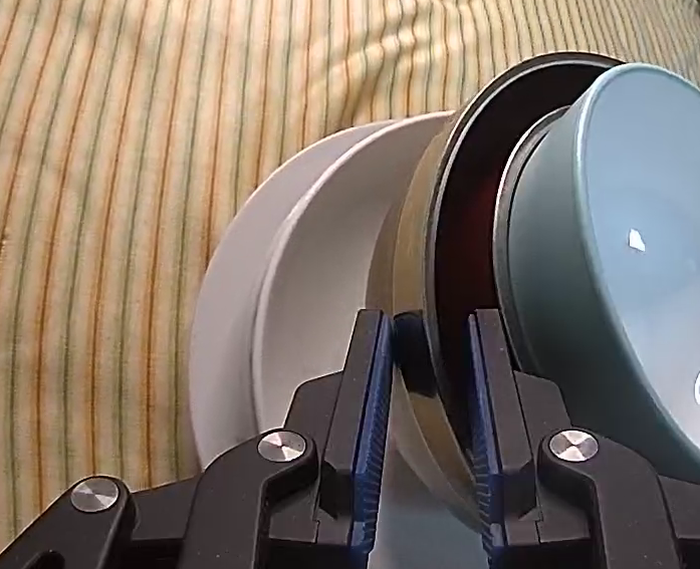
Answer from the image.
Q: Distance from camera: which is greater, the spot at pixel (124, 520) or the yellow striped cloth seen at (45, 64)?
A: yellow striped cloth seen at (45, 64)
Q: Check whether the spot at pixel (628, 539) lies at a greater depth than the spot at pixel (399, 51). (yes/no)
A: no
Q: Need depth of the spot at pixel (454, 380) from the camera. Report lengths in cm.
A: 12.0
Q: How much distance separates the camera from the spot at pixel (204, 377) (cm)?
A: 17.5
